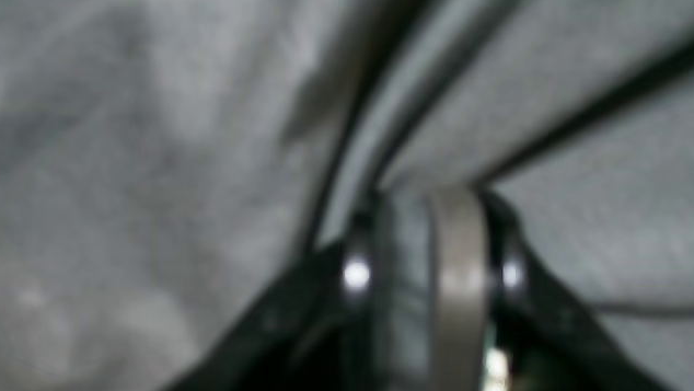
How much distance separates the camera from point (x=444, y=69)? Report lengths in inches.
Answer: ~4.4in
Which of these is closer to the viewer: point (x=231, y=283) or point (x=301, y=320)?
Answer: point (x=301, y=320)
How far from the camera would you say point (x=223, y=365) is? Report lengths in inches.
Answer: ~3.1in
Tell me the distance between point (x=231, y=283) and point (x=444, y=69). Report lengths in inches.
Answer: ~2.4in
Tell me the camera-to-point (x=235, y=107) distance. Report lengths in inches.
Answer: ~4.8in
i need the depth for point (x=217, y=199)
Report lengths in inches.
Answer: ~4.9in
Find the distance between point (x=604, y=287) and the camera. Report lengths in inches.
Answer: ~4.4in
